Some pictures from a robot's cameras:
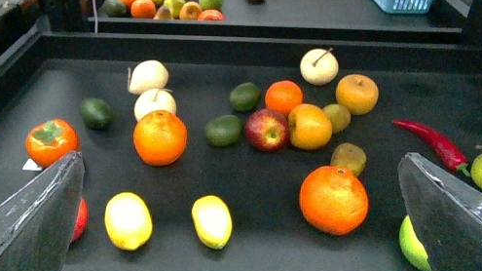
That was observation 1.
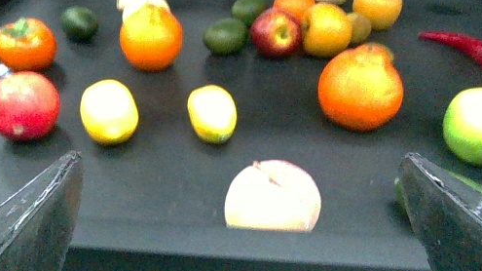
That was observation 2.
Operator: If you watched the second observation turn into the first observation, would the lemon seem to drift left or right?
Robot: left
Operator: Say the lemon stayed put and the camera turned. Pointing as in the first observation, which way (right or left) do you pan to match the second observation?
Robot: left
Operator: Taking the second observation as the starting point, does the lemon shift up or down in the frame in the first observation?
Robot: down
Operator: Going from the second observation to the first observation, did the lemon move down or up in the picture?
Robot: down
